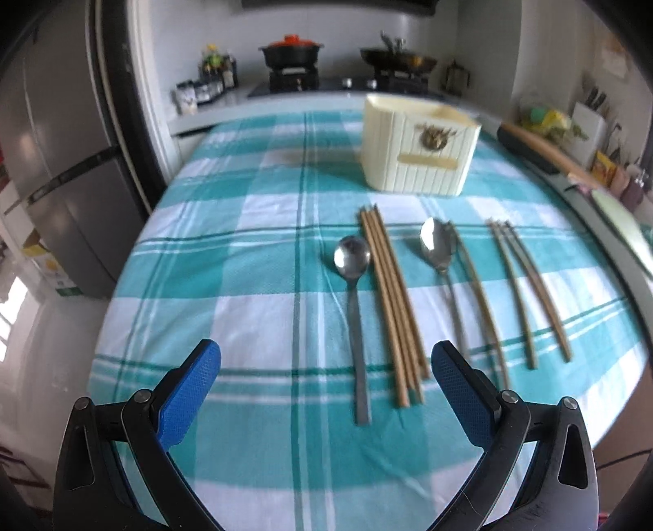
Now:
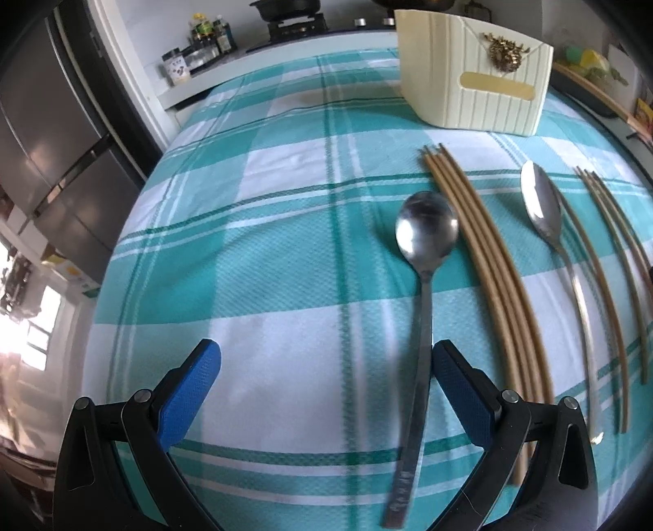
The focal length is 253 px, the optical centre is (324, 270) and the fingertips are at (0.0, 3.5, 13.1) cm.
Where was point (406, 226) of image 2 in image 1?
[336, 254]
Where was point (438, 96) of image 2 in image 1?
[380, 169]
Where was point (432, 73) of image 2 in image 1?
[379, 152]
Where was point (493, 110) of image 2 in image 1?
[421, 179]
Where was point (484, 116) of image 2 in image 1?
[414, 183]
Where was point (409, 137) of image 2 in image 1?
[355, 198]
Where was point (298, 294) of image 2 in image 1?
[272, 286]
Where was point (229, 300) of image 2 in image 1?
[230, 286]
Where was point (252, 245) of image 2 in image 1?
[246, 257]
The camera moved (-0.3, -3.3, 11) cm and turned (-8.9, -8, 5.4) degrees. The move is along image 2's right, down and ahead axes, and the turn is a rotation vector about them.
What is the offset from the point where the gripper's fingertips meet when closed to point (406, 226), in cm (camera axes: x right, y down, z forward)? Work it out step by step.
In image 1: (336, 254)
Lens distortion: too large to triangulate
Depth ≈ 13.4 cm
Right of the camera ≈ 4.6 cm
Down from the camera ≈ -2.4 cm
From the fingertips = (right, down, depth) - fingertips = (4.6, -2.4, 13.4) - (0.0, 3.5, 13.1) = (4.6, -5.9, 0.3) cm
Would the fingertips close on that exact spot? no
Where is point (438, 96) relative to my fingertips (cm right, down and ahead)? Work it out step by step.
In image 1: (380, 169)
Lens distortion: too large to triangulate
Depth ≈ 18.0 cm
Right of the camera ≈ 10.8 cm
Down from the camera ≈ -16.6 cm
From the fingertips = (right, down, depth) - fingertips = (10.8, -16.6, 18.0) - (0.0, 3.5, 13.1) = (10.8, -20.1, 4.9) cm
Would the fingertips close on that exact spot? no
